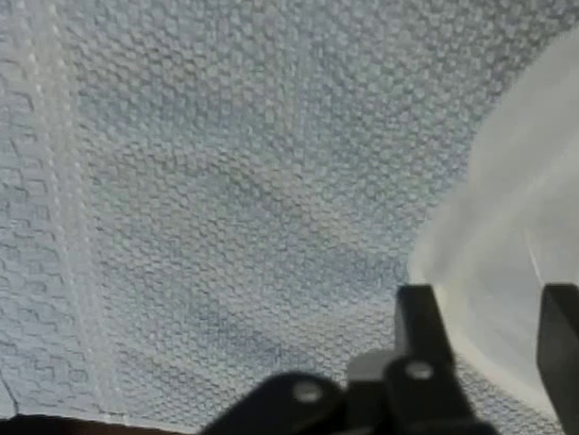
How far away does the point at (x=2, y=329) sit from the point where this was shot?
33.8 centimetres
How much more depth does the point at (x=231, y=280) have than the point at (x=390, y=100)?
5.8 centimetres
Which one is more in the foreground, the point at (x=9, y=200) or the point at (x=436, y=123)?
the point at (x=436, y=123)
